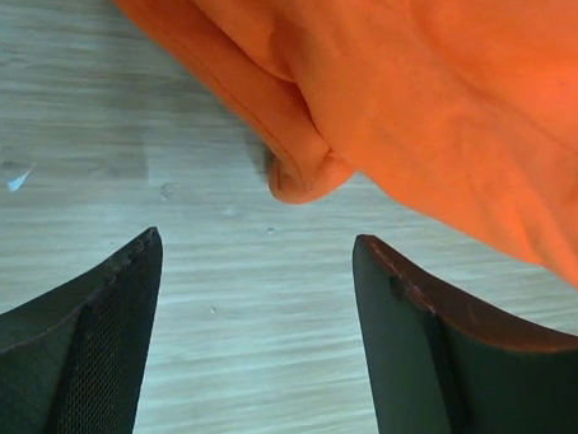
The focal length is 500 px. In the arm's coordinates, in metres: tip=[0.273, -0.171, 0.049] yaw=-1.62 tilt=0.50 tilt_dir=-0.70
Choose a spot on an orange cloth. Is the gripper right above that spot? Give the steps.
Orange cloth: at (458, 40)
Where the gripper would land: (230, 189)
Gap right in the image ≈ 0.075 m
Gap up in the image ≈ 0.052 m
Image right, in the arm's axes = (cos(yaw), sin(yaw)) = (cos(-1.62), sin(-1.62)) = (-0.049, -0.999)
Image up, in the arm's axes = (-sin(yaw), cos(yaw)) = (0.999, -0.049)
Move = gap right × image right + gap up × image up = 0.075 × (-0.049, -0.999) + 0.052 × (0.999, -0.049) = (0.048, -0.077) m
New position = tip + move = (0.273, -0.171) + (0.048, -0.077) = (0.321, -0.248) m
Length of the move = √(0.048² + (-0.077)²) = 0.091 m
Lined up (within 0.02 m)? 0.091 ≥ 0.02, so no
